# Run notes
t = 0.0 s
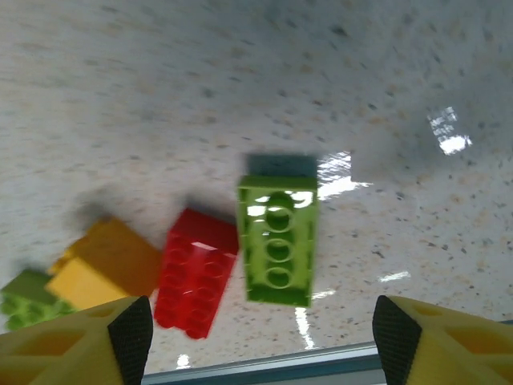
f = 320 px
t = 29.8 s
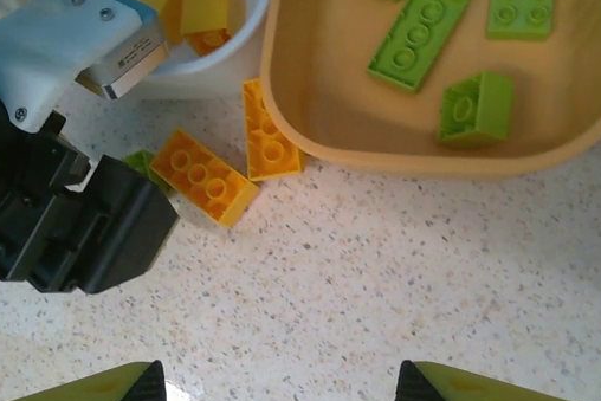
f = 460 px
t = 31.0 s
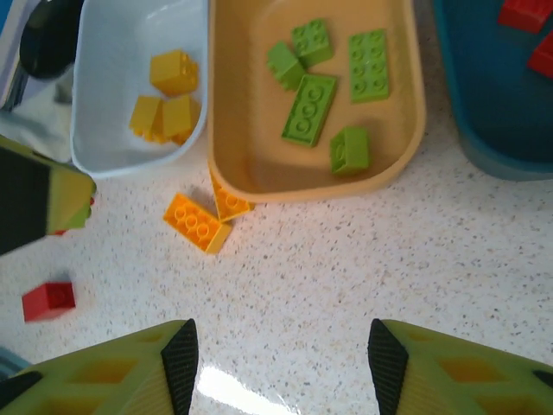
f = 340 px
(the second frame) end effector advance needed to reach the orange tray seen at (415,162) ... 12 cm
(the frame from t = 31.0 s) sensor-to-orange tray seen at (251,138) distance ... 33 cm
